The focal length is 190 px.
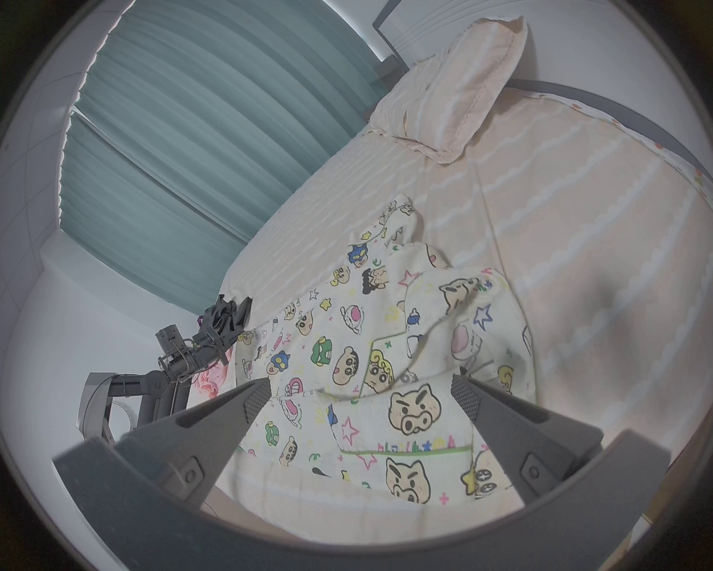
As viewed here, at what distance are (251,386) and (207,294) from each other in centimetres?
245.9

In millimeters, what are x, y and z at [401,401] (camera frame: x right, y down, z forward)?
(41, 104, 155)

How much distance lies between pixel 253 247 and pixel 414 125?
1165mm

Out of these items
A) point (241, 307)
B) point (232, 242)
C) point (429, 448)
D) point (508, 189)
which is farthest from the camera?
point (232, 242)

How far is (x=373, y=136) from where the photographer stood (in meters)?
0.69

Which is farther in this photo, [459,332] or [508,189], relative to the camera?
[508,189]

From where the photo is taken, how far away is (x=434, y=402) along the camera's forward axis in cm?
13.5

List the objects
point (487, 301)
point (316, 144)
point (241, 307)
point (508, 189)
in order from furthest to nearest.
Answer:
point (316, 144) → point (241, 307) → point (508, 189) → point (487, 301)

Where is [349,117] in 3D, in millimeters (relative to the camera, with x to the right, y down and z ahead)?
(-52, -1185, 1093)

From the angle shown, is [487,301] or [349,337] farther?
[349,337]

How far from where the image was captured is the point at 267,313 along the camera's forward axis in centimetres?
50.4

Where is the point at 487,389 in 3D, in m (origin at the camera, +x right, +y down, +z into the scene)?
(0.053, 0.042, 0.062)

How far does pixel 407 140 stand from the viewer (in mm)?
457

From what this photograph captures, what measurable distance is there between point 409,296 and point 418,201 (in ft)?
0.65

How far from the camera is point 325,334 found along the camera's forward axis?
30.5cm

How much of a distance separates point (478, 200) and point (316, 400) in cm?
36.6

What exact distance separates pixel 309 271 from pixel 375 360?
0.977 ft

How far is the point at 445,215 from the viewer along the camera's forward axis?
264 millimetres

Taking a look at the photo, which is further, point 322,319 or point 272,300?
point 272,300

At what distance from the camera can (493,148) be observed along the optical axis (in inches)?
10.09

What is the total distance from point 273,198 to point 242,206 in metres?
0.28

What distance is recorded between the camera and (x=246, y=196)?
4.350 feet

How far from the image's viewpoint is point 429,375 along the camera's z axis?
6.70 inches
